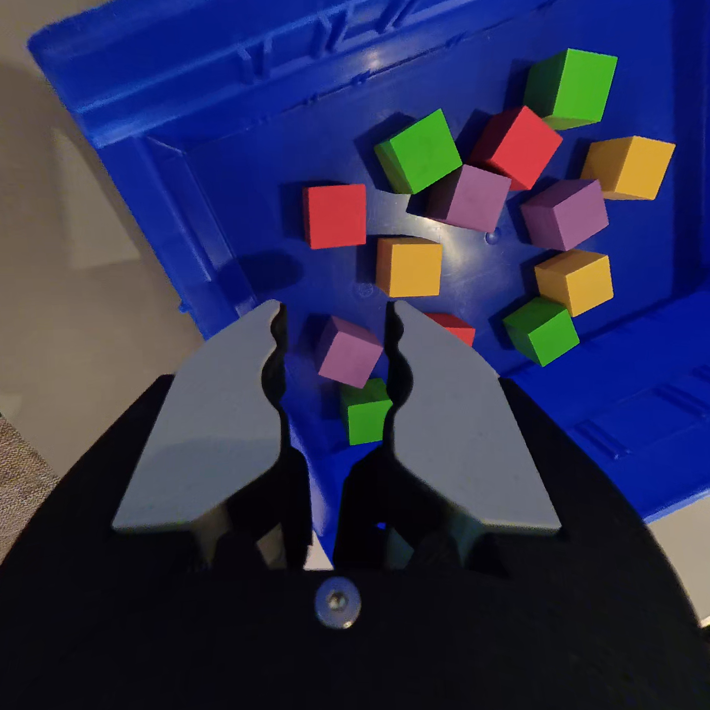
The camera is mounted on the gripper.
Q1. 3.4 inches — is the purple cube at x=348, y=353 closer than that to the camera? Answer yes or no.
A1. No.

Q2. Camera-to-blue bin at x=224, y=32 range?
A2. 3.4 inches.

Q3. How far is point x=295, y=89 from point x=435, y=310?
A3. 5.1 inches.

